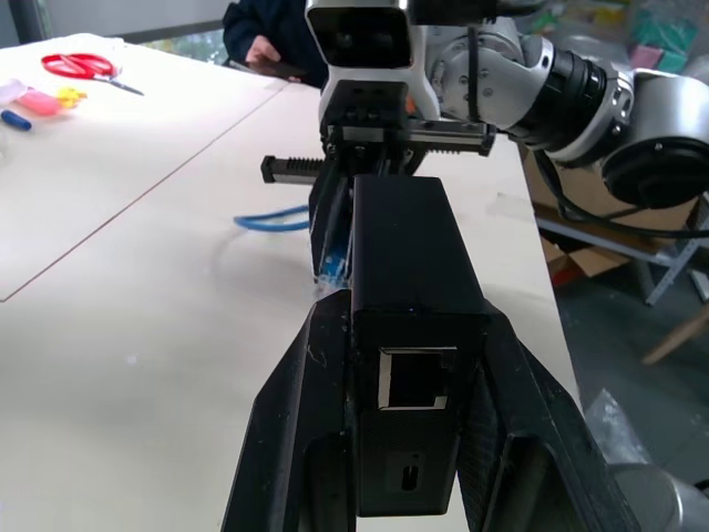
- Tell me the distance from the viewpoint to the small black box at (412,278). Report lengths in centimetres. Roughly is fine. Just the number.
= 7
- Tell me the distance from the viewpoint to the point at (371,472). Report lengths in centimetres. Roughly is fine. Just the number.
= 8
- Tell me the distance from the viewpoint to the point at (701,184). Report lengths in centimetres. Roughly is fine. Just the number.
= 26
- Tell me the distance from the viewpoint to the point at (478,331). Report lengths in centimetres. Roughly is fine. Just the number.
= 7
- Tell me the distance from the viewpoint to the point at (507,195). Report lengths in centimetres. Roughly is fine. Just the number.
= 51
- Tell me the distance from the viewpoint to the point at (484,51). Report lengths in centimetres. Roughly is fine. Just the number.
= 24
